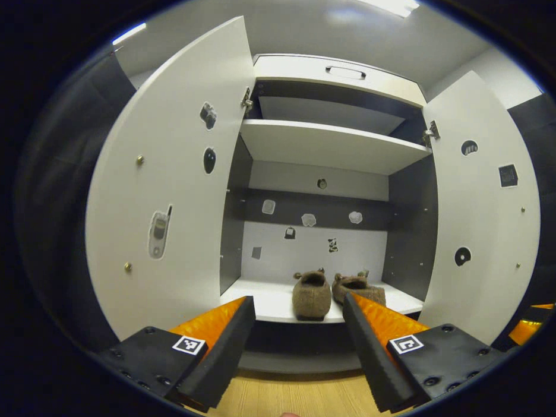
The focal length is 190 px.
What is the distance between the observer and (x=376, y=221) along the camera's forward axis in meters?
0.605

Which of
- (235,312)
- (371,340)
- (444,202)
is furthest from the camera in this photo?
(444,202)

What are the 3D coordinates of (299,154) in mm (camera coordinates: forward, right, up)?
(536, 60, 180)

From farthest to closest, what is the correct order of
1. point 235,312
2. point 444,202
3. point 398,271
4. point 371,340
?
point 398,271 → point 444,202 → point 235,312 → point 371,340

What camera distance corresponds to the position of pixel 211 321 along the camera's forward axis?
0.326 ft

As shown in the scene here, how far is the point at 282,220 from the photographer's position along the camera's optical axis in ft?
2.017

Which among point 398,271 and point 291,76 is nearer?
point 291,76

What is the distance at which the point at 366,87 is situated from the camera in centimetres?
34.5

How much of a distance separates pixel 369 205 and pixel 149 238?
0.637 meters

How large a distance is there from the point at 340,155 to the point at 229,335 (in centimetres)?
53.1

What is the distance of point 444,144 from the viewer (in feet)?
0.987

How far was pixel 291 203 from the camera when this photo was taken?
61.6 centimetres

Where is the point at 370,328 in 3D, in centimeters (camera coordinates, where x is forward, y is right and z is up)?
(8.4, 5.4, -8.3)

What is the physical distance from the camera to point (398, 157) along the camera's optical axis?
0.441m

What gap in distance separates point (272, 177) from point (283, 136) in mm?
201

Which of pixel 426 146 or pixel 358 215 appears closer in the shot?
pixel 426 146

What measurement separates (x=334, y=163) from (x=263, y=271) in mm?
464

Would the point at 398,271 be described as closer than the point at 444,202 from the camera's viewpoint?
No

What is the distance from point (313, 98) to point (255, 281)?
629 mm

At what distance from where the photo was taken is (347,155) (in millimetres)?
494

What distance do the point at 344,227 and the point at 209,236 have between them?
1.488 feet

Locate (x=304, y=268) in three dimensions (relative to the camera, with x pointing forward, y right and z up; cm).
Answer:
(59.9, 8.5, -22.8)

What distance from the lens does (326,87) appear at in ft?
1.225
